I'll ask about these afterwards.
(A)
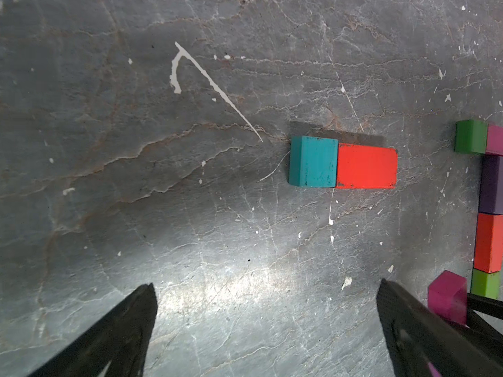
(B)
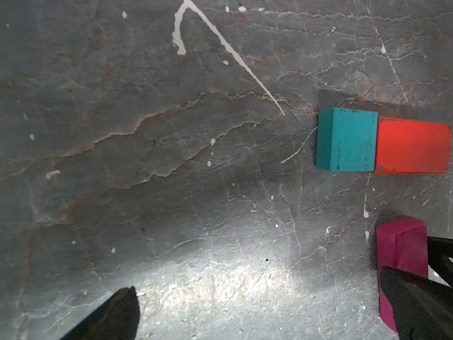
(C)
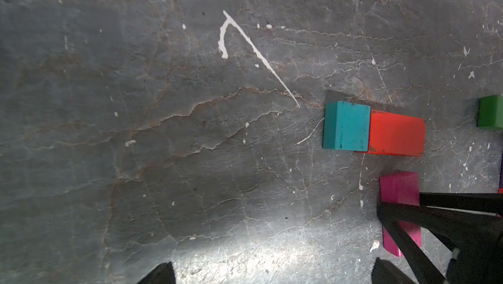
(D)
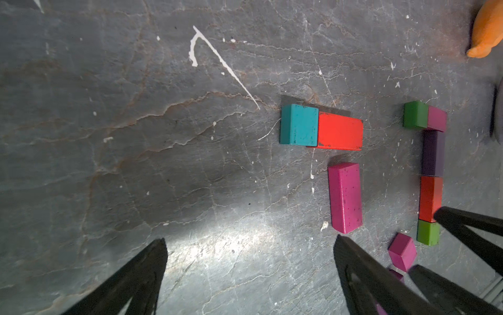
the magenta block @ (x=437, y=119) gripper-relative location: 26.3 centimetres to the right; 1.3 centimetres up; 17.7 centimetres forward
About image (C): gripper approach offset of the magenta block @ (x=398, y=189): 7.4 centimetres
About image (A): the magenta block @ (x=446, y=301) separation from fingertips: 15.0 centimetres
